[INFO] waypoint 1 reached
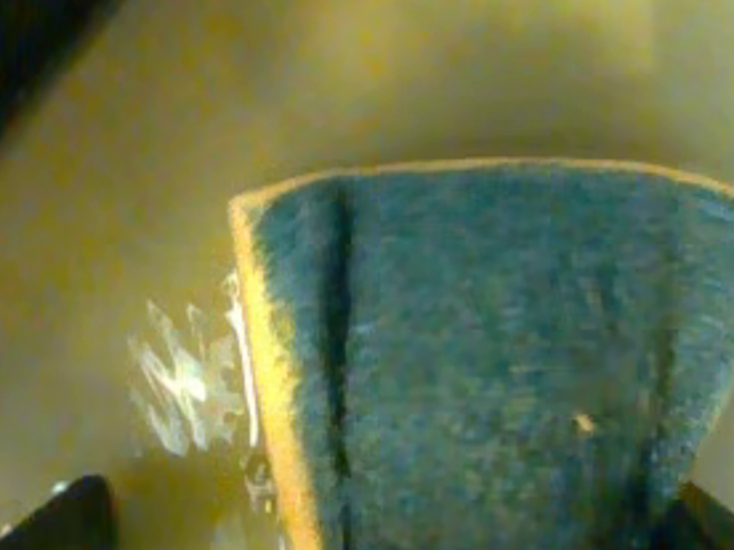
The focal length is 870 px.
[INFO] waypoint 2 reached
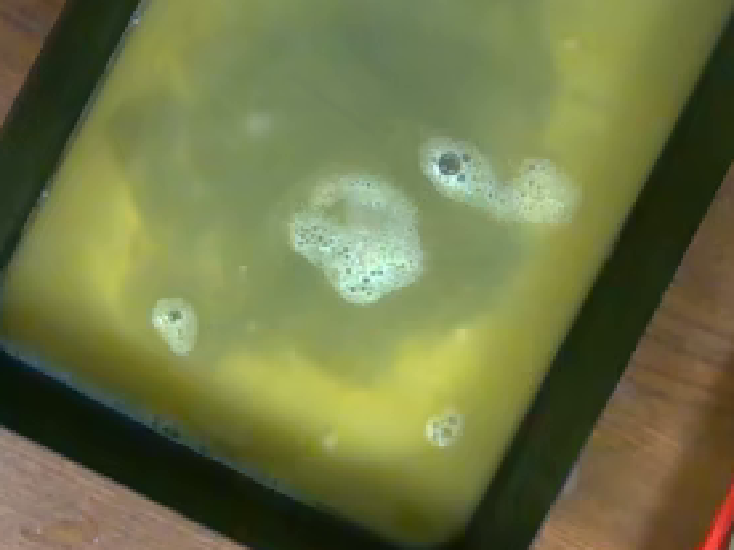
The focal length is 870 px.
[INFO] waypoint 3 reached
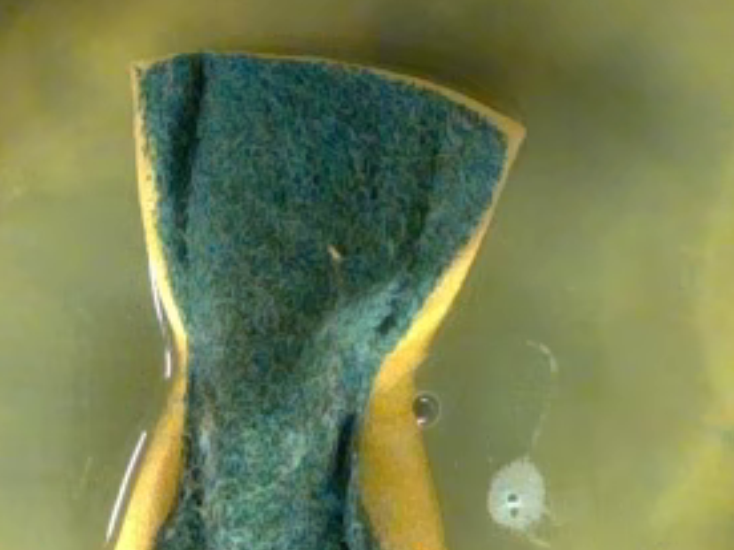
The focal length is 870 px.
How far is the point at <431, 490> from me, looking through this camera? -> 13.9 cm.
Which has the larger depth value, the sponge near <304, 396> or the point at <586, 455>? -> The point at <586, 455>.
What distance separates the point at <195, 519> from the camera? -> 10.7 cm.
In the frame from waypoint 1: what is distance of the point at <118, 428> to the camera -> 10.2 cm.
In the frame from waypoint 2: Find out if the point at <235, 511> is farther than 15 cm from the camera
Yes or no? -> Yes.
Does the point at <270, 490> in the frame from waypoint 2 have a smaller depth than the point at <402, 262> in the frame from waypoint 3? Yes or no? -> No.
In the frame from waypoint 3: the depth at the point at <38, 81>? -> 13.2 cm.
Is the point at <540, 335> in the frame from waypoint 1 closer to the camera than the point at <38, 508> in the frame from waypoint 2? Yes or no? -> Yes.
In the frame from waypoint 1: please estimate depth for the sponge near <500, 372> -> 8.4 cm.
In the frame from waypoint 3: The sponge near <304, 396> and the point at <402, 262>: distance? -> 2.0 cm.
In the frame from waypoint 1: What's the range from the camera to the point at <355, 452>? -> 8.6 cm.
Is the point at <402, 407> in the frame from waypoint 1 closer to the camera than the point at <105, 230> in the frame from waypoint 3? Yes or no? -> Yes.
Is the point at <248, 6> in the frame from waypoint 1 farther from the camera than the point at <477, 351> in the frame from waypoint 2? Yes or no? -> No.
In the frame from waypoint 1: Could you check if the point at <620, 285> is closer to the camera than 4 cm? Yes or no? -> No.
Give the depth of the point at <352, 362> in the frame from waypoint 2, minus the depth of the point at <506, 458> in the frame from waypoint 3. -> 14.5 cm.
